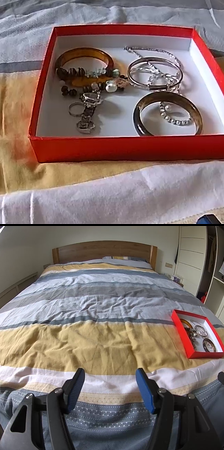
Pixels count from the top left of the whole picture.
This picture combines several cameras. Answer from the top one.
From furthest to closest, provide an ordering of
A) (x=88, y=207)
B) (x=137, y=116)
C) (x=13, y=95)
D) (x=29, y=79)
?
(x=29, y=79)
(x=13, y=95)
(x=137, y=116)
(x=88, y=207)

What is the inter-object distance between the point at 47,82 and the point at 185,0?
43.6 cm

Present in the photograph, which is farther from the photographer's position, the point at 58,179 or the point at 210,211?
the point at 58,179

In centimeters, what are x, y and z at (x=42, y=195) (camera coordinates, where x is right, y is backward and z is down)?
(-5.2, -18.4, 6.3)

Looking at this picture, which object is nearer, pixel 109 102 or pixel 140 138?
pixel 140 138

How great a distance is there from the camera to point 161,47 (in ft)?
1.24

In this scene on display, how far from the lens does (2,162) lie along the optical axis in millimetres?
219

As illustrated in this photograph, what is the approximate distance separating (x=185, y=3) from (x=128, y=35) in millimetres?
270

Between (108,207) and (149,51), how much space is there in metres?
0.25

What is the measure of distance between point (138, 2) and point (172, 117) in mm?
343

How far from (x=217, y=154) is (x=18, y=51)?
29.8cm

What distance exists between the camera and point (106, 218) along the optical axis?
18.2 cm

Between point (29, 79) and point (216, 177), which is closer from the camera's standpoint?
point (216, 177)

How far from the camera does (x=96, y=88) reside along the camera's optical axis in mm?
300

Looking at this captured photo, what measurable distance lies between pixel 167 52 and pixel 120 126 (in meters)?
0.16

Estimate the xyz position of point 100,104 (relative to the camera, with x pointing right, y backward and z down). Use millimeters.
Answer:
(-13, -288, -8)

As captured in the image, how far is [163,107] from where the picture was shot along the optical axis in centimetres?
28.6

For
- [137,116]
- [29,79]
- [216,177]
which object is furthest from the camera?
[29,79]

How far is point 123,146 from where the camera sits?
0.21m

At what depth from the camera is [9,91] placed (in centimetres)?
29.2

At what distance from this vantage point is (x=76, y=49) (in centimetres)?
34.9

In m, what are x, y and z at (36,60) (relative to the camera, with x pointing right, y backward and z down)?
(-0.103, -0.342, -0.073)

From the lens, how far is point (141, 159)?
0.738 ft
